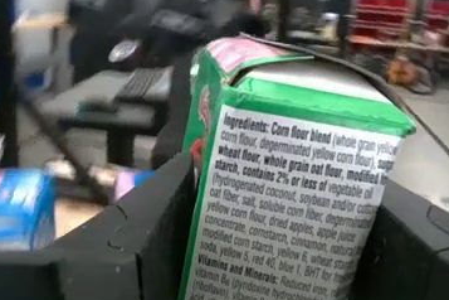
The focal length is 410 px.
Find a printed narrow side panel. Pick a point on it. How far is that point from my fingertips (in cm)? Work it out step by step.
Where the fingertips would meet: at (257, 171), depth ≈ 10.9 cm
Printed narrow side panel: at (284, 213), depth ≈ 7.7 cm
Forward = object depth − fingertip depth = 7.7 − 10.9 = -3.2 cm
Right of the fingertips ≈ 0.2 cm
Down from the fingertips ≈ 0.3 cm
Distance = √(forward² + right² + down²) = √((-3.2)² + 0.2² + 0.3²) = 3.2 cm
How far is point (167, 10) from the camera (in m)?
0.386
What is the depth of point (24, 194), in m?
0.269
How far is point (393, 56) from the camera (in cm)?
549.6
